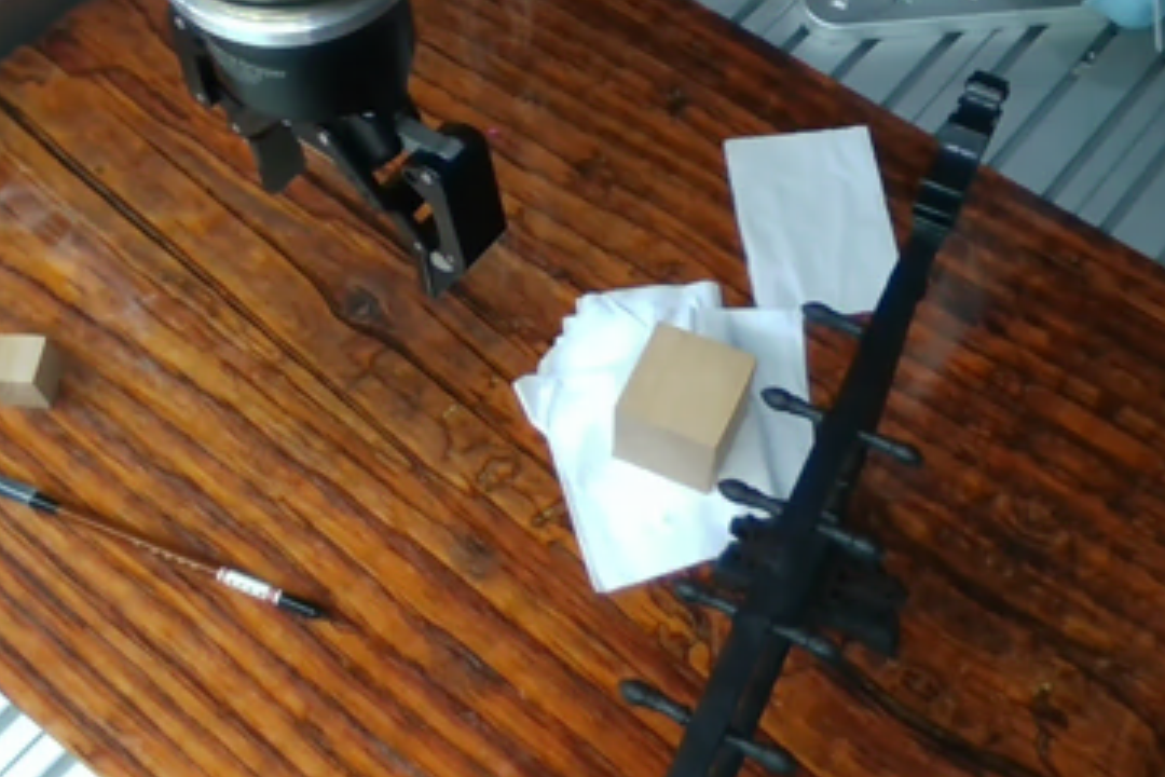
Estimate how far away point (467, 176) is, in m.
0.55
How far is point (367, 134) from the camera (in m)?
0.55
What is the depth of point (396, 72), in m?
0.54
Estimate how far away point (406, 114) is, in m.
0.55
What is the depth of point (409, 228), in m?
0.58
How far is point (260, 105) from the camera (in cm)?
52.7
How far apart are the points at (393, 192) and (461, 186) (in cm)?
3.6
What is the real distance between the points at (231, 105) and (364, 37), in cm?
13.3
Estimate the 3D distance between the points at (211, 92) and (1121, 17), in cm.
55.3
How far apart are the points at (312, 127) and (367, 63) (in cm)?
5.0
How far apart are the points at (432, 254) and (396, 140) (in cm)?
6.1
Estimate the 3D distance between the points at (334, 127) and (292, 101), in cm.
3.8
